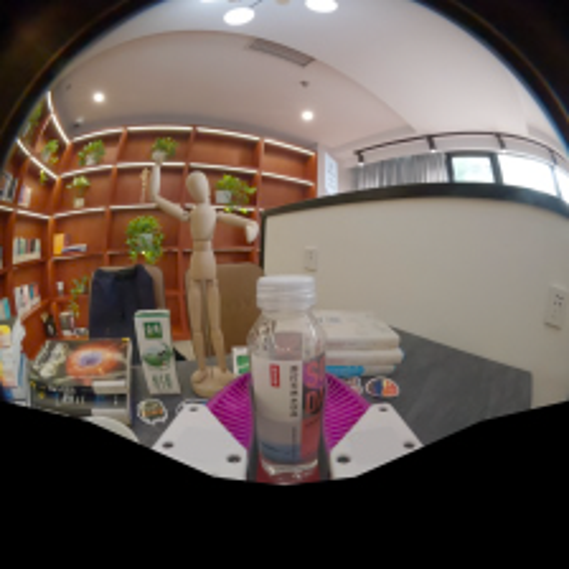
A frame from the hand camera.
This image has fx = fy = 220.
Query: closer to camera: the table at (445, 387) or pixel (425, 179)? Answer 'n/a' if you can't see it.
Result: the table at (445, 387)
Query: Is pixel (125, 212) farther from the camera than pixel (341, 168), or is it the other way around?
Result: pixel (341, 168)
Query: Estimate the camera's range to the small green-and-white box at (153, 346). Answer 'n/a' if you can't see it.
Result: about 0.26 m
Query: How far back from the lens is pixel (140, 351)?
Result: about 0.25 m
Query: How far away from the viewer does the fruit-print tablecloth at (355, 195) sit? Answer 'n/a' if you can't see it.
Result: n/a
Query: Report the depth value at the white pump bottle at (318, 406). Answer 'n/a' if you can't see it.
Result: n/a
